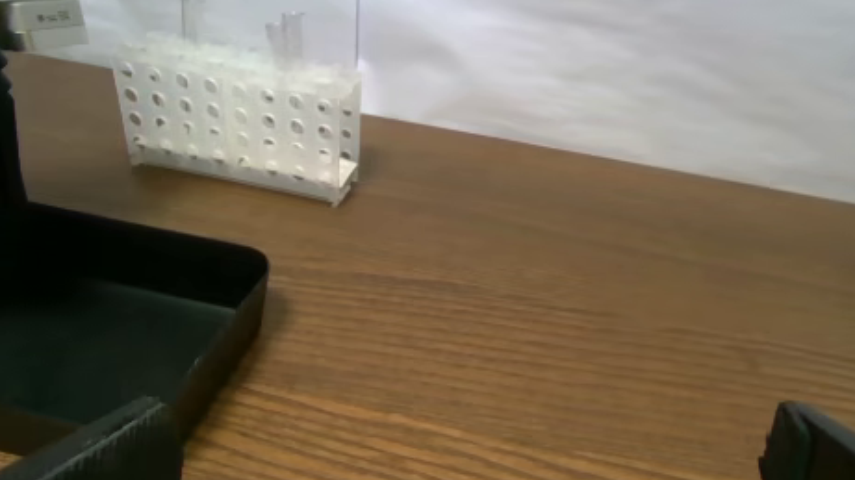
(1) If the photo were rotated 180 degrees, which side would the black rectangular plastic tray at (99,312) end up on, left or right?
A. left
B. right
Solution: B.
(2) Sliding the black rectangular plastic tray at (99,312) straight sideways out of the frame, which way is the shorter trip, right or left?
A. right
B. left
Solution: B.
(3) Would a gripper nudging the white perforated plastic rack at (236,115) straight to the image's closest side edge push it left or right?
A. right
B. left
Solution: B.
